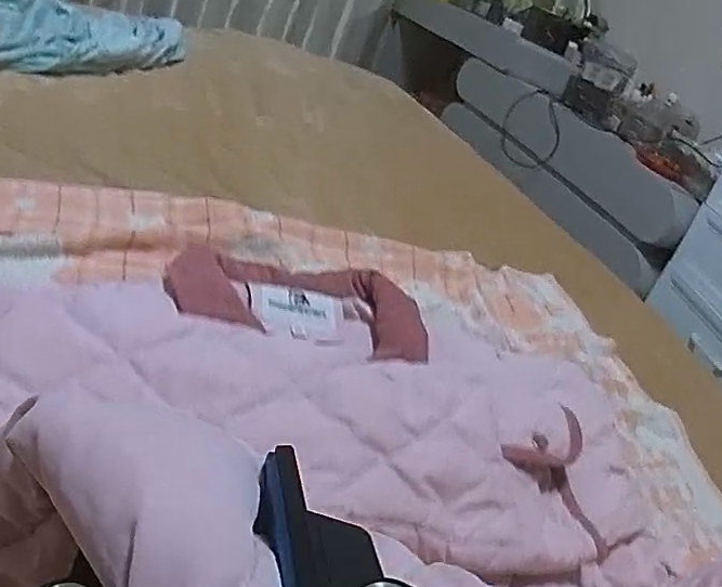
<question>Find the depth of point (193, 516). Tell me briefly.</question>
<answer>Roughly 0.3 ft from the viewpoint.</answer>
<question>Compare the depth of point (609, 50) and point (438, 95); which is closer to the camera? Tell me briefly.</question>
<answer>Point (609, 50), I think.</answer>
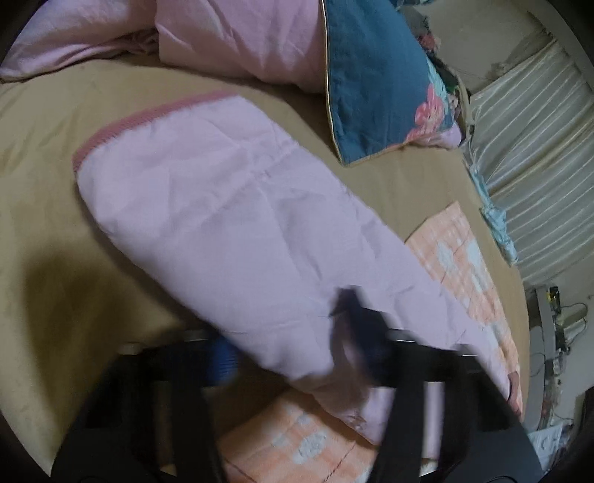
<question>Find the depth of point (437, 303). Tell me briefly.</question>
<answer>Roughly 0.6 ft from the viewpoint.</answer>
<question>Compare the depth of point (248, 246) and point (377, 125); which is closer to the camera? Tell me briefly.</question>
<answer>Point (248, 246), I think.</answer>
